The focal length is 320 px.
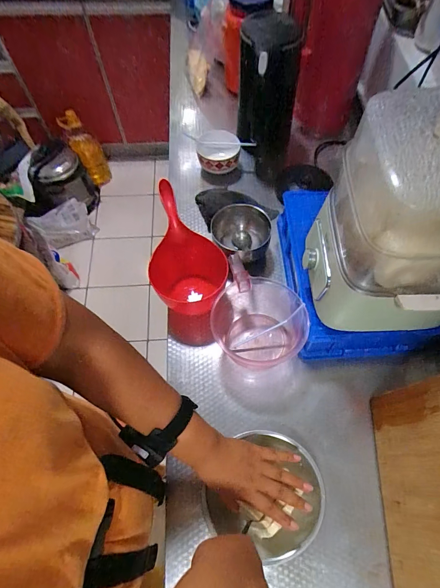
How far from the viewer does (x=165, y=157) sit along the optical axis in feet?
8.056

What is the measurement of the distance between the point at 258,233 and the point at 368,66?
614mm

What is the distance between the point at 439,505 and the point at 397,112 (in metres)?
0.495

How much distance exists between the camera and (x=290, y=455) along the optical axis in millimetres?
436

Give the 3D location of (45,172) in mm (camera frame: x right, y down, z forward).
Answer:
(-821, -538, 1741)

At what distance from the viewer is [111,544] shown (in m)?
0.307

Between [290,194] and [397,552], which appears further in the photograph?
[290,194]

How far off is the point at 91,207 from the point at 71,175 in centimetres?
16.7

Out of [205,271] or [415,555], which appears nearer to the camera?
[415,555]

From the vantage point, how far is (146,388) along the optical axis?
0.371m

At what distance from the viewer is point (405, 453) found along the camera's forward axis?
0.444 meters

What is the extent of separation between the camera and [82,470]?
0.262 m

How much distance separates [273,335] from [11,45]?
1811 millimetres

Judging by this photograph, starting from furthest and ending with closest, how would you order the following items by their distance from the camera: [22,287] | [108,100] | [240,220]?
[108,100]
[240,220]
[22,287]

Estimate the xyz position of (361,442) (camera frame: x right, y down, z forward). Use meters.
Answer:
(0.258, 0.273, 0.525)

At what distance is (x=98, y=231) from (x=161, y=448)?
5.533ft

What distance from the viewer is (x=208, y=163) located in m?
0.901

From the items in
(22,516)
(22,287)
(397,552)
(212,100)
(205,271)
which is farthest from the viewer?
(212,100)

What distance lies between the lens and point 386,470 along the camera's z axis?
467 mm

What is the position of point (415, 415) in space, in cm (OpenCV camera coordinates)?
(30.6, 19.2, 45.2)

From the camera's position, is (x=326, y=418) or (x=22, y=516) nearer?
(x=22, y=516)

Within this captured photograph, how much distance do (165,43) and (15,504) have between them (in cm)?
160.2

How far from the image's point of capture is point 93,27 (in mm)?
1732
